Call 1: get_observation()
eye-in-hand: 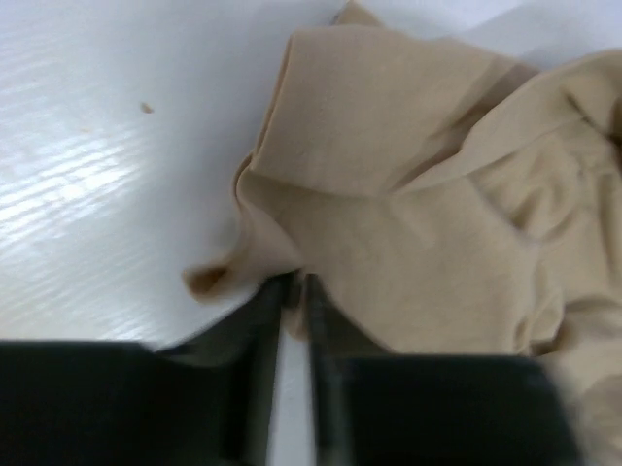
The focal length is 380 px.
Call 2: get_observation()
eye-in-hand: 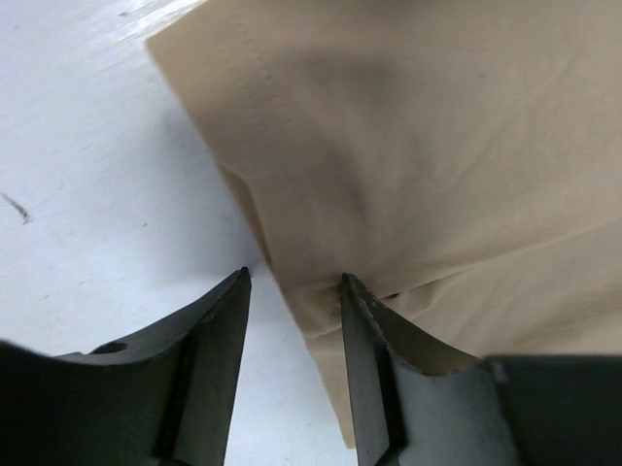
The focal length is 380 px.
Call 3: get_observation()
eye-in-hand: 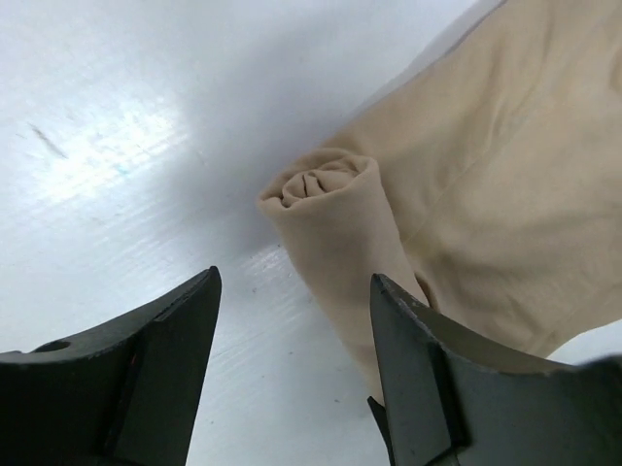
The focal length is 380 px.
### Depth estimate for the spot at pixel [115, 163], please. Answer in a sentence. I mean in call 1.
It's roughly 14.3 cm from the lens.

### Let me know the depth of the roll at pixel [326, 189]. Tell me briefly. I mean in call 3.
Looks like 18.0 cm.

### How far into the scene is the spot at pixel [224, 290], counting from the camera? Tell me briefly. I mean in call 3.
Estimated at 21.3 cm.

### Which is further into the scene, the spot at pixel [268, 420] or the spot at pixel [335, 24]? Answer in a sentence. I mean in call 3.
I think the spot at pixel [268, 420].

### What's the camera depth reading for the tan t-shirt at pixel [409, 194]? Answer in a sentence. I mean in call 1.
It's about 15.5 cm away.

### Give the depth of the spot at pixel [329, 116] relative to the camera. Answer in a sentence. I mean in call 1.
The depth is 13.5 cm.

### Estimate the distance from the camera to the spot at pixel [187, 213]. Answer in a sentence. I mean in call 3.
I'd estimate 19.7 cm.

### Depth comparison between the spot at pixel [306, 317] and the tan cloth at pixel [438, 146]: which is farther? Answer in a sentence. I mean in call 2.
The spot at pixel [306, 317] lies farther out.

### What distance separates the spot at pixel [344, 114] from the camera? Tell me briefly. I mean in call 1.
Looks like 13.6 cm.

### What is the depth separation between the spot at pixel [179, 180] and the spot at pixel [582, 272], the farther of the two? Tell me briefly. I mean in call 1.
Just about 5.3 cm.

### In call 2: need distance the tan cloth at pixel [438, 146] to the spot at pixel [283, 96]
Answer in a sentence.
It comes to 5.6 cm.

